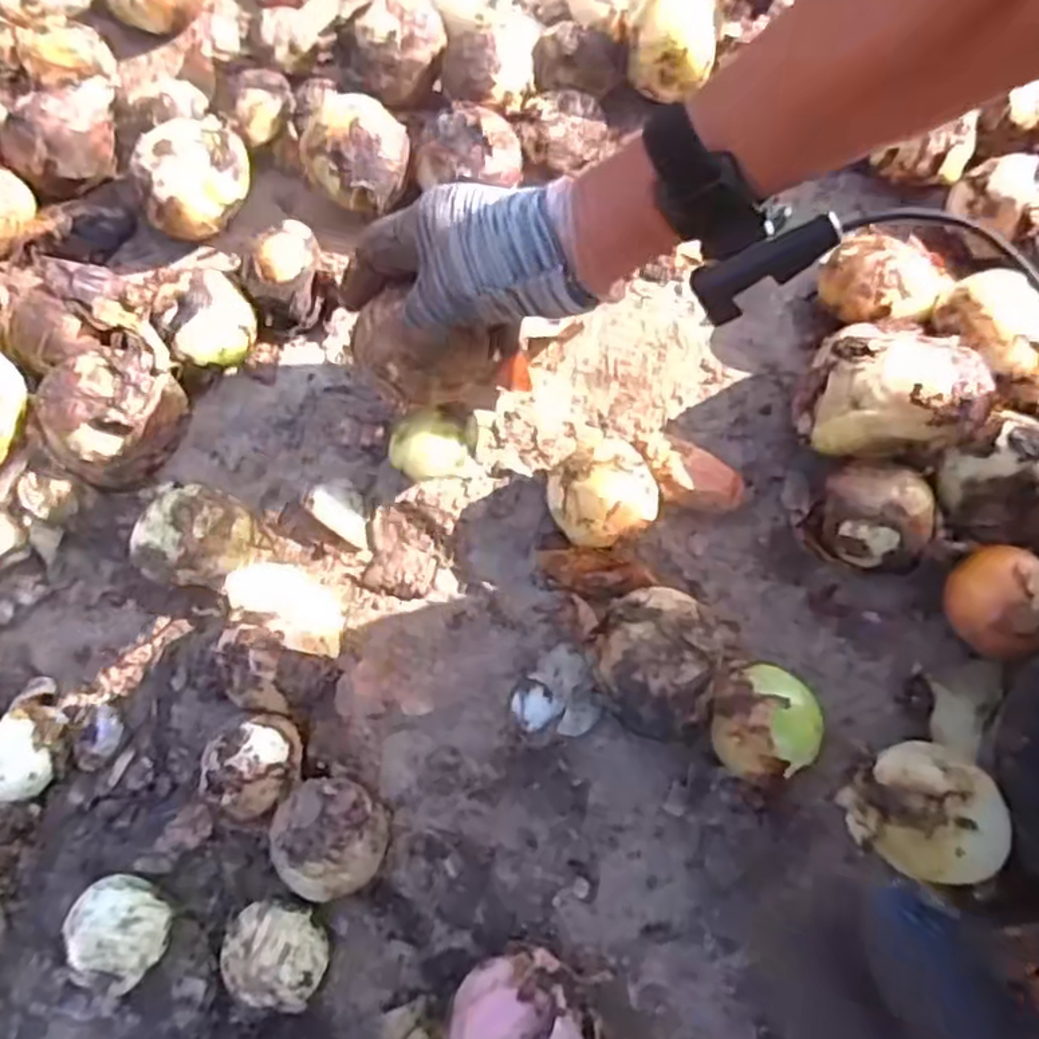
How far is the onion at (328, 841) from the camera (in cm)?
41.1
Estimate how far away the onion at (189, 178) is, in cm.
57.7
